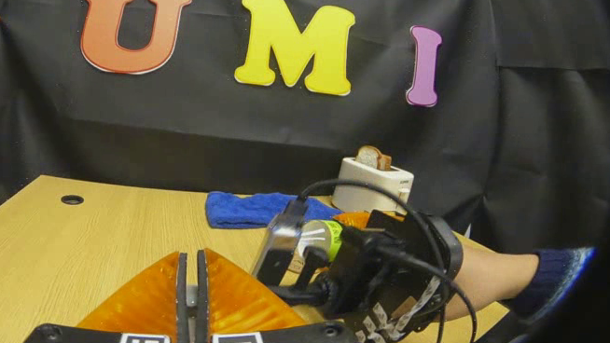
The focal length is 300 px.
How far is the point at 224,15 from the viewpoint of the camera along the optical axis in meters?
0.686

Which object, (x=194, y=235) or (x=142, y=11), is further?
(x=142, y=11)

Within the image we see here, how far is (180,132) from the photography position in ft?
2.263

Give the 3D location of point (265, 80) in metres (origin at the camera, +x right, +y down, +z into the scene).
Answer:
(-0.096, -0.271, 0.753)

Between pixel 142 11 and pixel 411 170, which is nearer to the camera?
pixel 142 11

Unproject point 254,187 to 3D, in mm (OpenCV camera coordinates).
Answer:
(-137, 51, 809)

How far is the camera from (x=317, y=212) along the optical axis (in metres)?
0.716

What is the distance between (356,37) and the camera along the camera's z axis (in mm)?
823

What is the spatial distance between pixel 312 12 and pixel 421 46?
1.292 feet

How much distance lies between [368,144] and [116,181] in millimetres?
738

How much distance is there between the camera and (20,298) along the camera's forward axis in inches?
7.95

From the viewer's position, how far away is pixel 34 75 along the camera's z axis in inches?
19.37

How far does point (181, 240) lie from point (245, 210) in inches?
7.29

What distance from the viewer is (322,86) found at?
31.89 inches

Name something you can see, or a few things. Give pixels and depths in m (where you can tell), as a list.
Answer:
- blue cloth (259,208): 0.678 m
- white toaster (355,172)
- wooden table (40,256): 0.294 m

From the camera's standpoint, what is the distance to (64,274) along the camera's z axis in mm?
289

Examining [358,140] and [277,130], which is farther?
[358,140]

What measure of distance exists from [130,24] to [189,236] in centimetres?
63.2
